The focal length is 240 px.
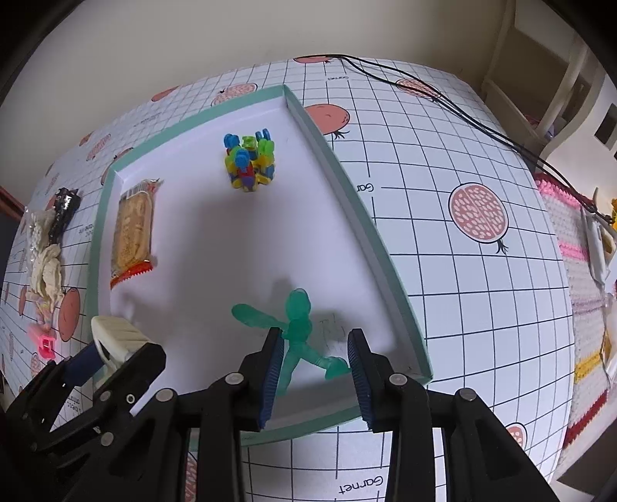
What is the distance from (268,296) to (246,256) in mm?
34

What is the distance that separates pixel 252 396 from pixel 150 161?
27.9cm

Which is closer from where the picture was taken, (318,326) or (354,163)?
(318,326)

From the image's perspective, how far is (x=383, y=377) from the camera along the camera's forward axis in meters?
0.082

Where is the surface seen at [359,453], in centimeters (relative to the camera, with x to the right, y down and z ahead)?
(2.9, 11.5, 11.6)

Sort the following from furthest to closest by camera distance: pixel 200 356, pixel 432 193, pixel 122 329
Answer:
1. pixel 432 193
2. pixel 200 356
3. pixel 122 329

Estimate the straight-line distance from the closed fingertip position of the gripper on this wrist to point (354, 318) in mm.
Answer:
29

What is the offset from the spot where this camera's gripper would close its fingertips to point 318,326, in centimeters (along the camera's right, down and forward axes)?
(0.2, -0.3, 1.4)

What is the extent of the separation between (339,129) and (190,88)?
313 mm

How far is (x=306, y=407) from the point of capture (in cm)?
12.7

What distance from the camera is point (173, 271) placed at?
0.531 feet

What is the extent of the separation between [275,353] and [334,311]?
57 millimetres

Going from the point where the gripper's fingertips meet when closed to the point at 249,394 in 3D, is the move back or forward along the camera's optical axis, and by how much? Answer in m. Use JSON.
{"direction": "back", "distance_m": 0.055}

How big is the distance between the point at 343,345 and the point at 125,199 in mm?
222

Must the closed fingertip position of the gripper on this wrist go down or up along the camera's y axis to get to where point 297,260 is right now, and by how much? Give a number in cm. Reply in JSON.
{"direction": "up", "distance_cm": 4.5}

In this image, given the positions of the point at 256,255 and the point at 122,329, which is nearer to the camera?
the point at 122,329

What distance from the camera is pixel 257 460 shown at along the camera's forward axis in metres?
0.118

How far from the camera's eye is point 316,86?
0.779 feet

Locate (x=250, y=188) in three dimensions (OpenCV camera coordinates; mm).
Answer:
(-48, -65, 170)

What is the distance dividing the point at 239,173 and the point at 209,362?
13.3 centimetres

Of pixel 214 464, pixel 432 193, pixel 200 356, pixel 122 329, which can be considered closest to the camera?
pixel 214 464

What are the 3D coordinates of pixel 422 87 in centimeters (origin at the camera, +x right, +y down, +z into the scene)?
(15.5, -26.1, 23.1)

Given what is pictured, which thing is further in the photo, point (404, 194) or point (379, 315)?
point (404, 194)

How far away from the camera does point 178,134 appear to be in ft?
0.660

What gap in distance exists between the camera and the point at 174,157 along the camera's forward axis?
8.14 inches

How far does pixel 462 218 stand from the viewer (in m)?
0.163

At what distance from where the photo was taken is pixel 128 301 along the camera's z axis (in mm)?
157
